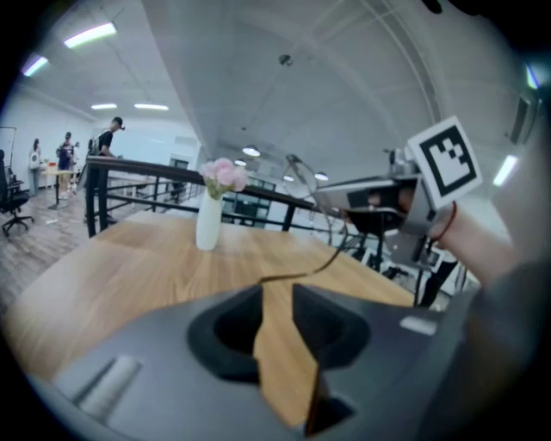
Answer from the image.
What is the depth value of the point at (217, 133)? About 4.0 meters
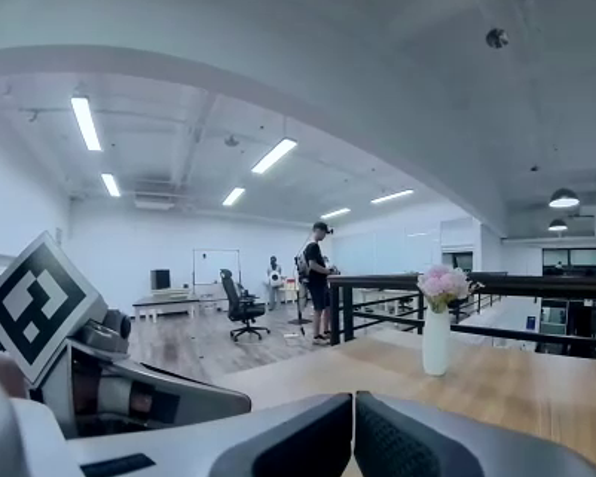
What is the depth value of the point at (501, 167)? About 3.1 meters
